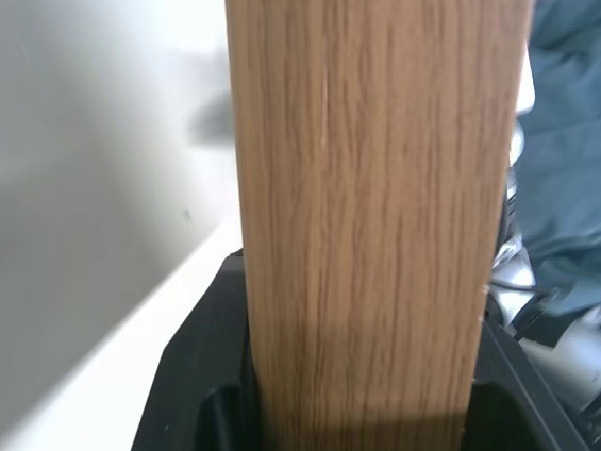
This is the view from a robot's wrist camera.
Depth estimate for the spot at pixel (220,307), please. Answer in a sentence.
From the viewpoint of this photo, the spot at pixel (220,307) is 6.7 cm away.
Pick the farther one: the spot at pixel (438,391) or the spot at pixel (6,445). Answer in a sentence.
Of the spot at pixel (438,391) and the spot at pixel (6,445), the one farther from the camera is the spot at pixel (6,445).
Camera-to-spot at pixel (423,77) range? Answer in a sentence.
From the viewpoint of this photo, the spot at pixel (423,77) is 4.7 cm away.
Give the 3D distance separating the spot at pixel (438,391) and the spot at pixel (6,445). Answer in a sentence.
The segment joining the spot at pixel (438,391) and the spot at pixel (6,445) has a length of 15.0 cm.
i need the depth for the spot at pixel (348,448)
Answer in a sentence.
The camera is separated from the spot at pixel (348,448) by 5.8 cm.
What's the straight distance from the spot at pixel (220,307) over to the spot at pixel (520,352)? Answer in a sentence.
Between the spot at pixel (220,307) and the spot at pixel (520,352), the distance is 4.6 cm.
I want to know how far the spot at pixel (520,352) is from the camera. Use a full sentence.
The camera's distance to the spot at pixel (520,352) comes out to 6.4 cm.
